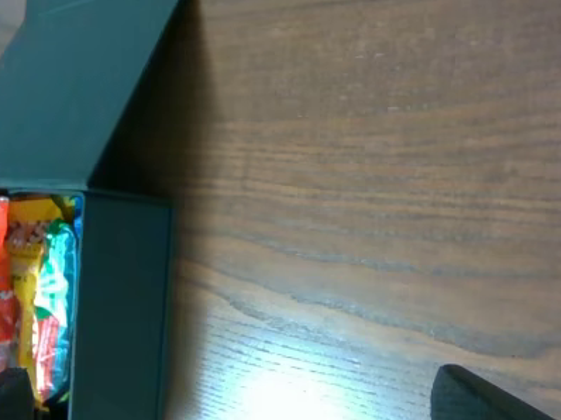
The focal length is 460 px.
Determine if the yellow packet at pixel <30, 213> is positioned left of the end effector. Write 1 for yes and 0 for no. 1
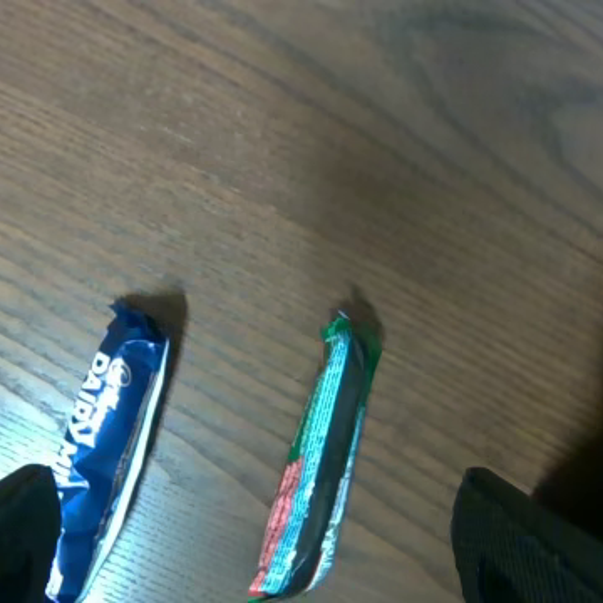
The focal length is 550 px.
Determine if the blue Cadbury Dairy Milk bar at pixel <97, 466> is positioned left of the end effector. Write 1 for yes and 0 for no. 1
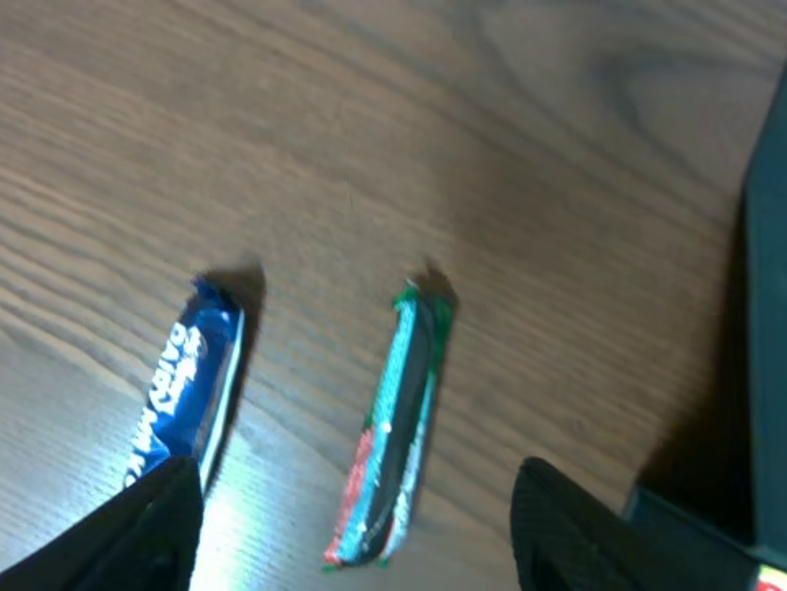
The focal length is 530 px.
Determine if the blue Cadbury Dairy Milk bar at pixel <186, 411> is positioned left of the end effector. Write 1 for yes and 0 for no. 1
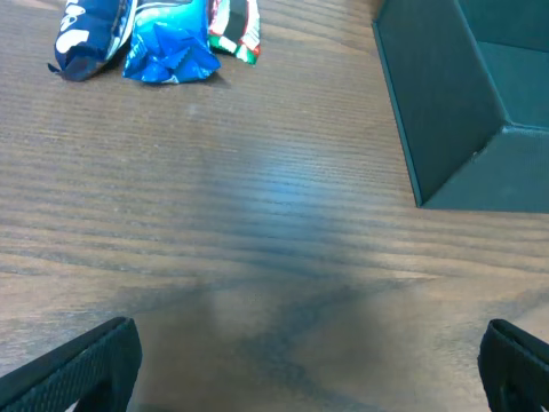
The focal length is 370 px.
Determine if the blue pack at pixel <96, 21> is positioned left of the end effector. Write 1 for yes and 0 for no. 1
